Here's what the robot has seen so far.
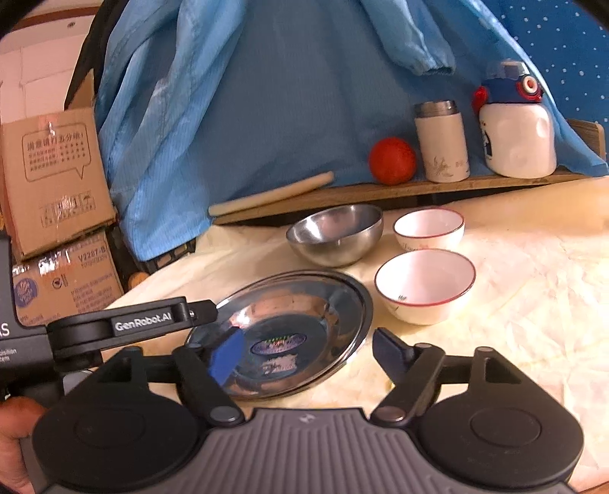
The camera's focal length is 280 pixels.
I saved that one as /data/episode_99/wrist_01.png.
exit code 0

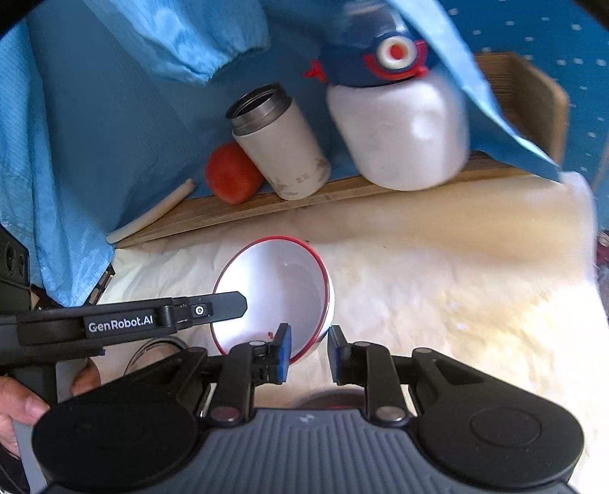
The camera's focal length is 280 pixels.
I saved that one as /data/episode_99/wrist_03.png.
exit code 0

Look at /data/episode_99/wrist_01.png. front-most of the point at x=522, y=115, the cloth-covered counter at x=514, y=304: the cloth-covered counter at x=514, y=304
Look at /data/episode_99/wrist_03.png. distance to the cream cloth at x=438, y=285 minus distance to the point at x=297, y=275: 72 mm
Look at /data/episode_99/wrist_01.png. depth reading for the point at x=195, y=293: 382 mm
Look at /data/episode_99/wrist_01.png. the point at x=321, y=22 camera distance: 329 mm
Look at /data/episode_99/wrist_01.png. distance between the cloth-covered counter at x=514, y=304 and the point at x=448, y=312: 72 mm
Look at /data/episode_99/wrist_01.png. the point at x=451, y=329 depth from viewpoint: 202 mm
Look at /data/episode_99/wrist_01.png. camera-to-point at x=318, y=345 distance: 227 mm
